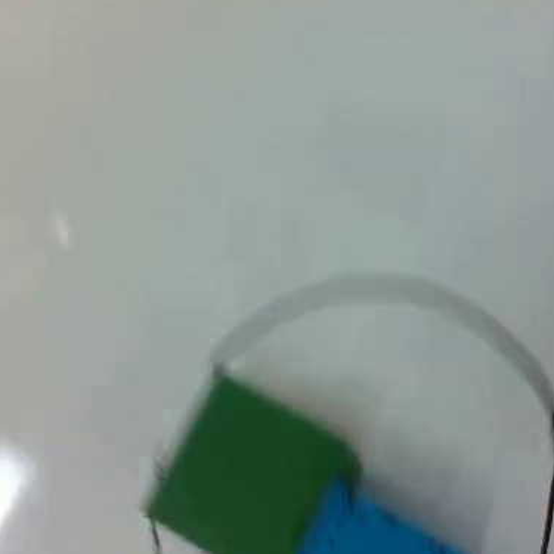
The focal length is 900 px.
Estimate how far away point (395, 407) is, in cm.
31.9
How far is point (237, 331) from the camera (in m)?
0.337
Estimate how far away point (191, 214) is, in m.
0.353
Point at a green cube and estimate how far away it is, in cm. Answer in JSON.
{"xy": [253, 467], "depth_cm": 27.1}
